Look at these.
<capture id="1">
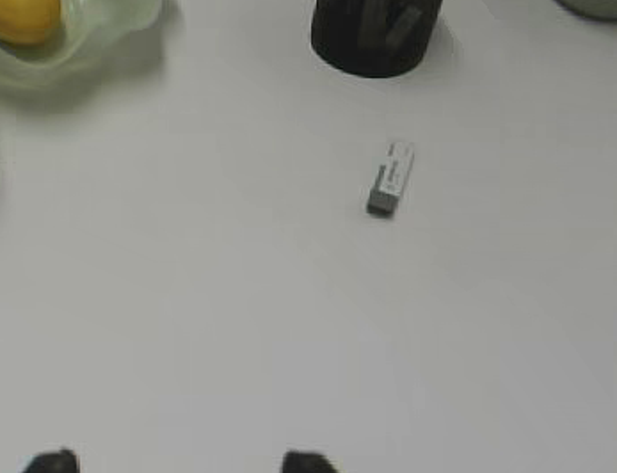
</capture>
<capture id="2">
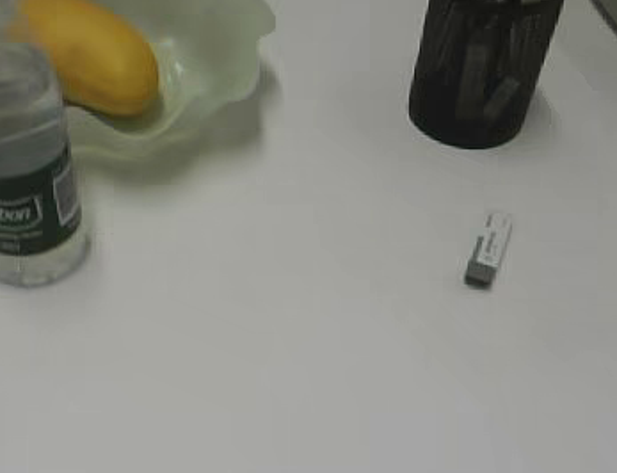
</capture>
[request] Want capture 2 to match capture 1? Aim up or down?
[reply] down
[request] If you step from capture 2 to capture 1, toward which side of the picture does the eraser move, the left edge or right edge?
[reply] left edge
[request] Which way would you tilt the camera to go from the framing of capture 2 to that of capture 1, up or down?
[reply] down
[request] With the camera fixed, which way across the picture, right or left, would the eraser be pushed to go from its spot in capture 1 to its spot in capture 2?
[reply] right
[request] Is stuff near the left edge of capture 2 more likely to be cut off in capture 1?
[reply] yes
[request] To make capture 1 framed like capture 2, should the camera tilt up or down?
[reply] up
